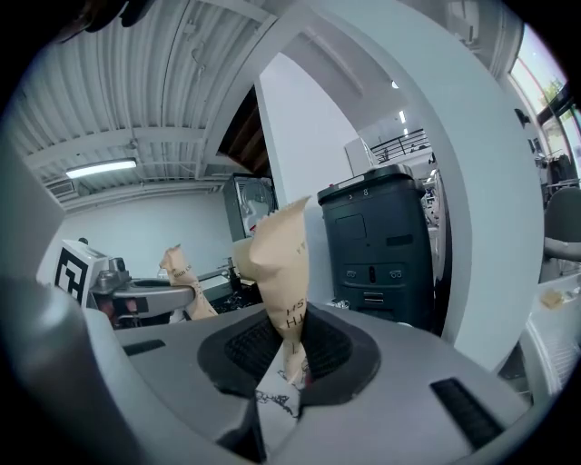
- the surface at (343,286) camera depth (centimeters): 74.9
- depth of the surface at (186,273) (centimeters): 14.8
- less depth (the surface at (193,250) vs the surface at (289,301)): surface at (289,301)
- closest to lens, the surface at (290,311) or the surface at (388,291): surface at (290,311)
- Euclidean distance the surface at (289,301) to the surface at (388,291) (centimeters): 72.3
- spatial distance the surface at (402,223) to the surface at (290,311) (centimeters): 65.0
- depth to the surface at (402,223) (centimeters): 50.4
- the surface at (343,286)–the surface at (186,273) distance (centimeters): 78.9
